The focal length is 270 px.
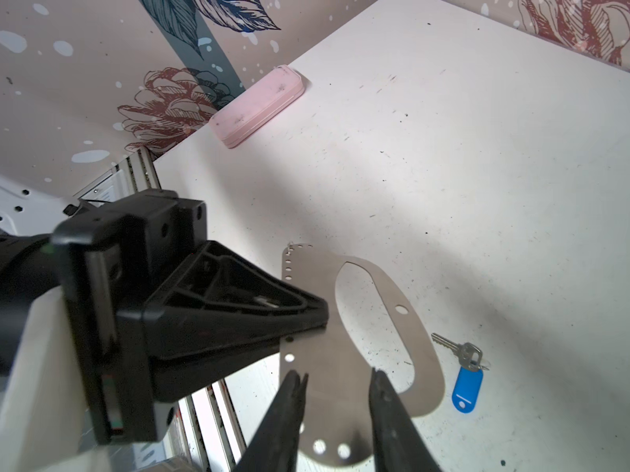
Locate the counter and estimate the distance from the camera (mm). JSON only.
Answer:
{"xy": [532, 184], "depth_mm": 332}

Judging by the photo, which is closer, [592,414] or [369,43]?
[592,414]

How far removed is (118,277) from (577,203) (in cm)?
45.1

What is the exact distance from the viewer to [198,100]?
647 mm

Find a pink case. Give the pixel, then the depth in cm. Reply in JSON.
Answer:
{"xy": [257, 106], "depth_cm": 54.4}

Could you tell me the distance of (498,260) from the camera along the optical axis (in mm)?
309

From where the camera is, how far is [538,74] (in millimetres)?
397

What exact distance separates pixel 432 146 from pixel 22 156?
77.9 centimetres

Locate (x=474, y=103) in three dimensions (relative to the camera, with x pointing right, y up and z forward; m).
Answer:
(0.263, 0.205, 0.414)

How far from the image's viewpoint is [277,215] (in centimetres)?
44.6

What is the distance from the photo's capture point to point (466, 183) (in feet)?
1.19

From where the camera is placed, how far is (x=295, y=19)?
2.063ft

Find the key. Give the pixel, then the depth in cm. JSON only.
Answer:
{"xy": [466, 353], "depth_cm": 28.2}

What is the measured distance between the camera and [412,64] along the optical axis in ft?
1.62

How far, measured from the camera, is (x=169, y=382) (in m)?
0.12

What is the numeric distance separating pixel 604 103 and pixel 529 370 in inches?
14.65

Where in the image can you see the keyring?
(467, 389)

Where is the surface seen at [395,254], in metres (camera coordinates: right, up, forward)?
(0.111, -0.023, 0.354)

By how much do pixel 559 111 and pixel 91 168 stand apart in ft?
2.97

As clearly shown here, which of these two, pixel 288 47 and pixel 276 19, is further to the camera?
pixel 288 47

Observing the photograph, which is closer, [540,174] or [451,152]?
[540,174]
